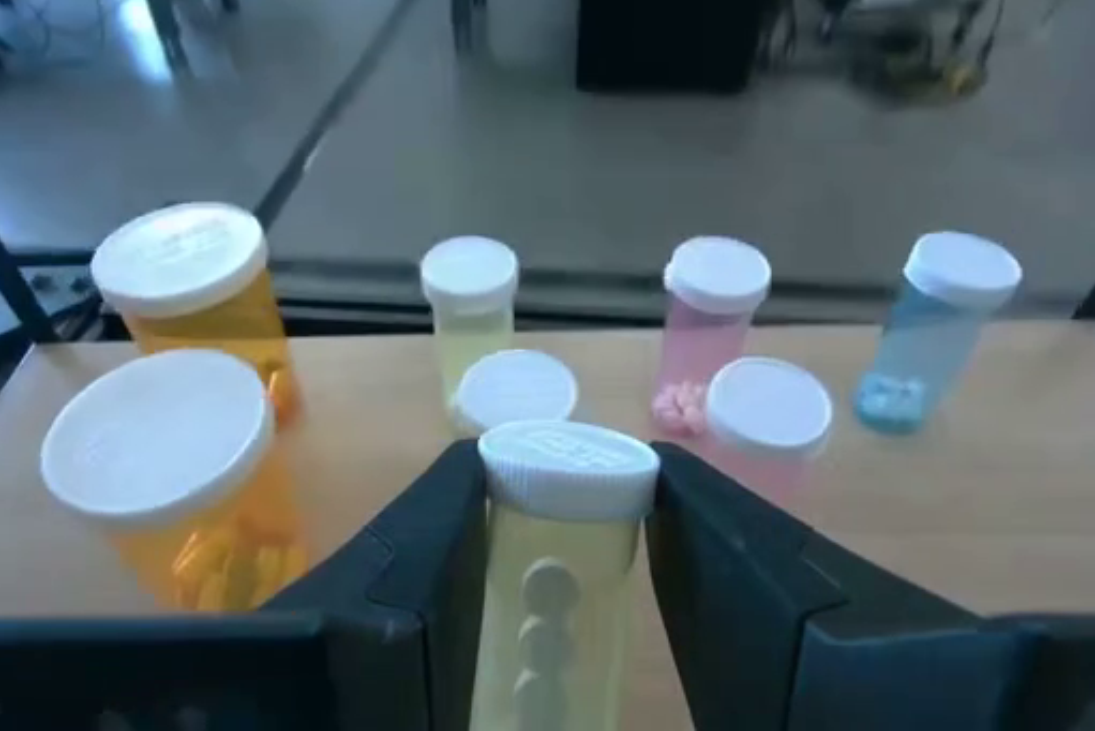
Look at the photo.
Q1. Does a 5 cm opening suffice to grasp the blue bottle seen at (x=961, y=273) across its width? (yes/no)
A1. yes

Q2. Depth to the white cap seen at (x=161, y=438), please. Answer in centimeters. No need to be exact.
A2. 14 cm

Q3. Figure out the length of the blue bottle seen at (x=961, y=273). Answer in centimeters. No need to be exact.
A3. 7 cm

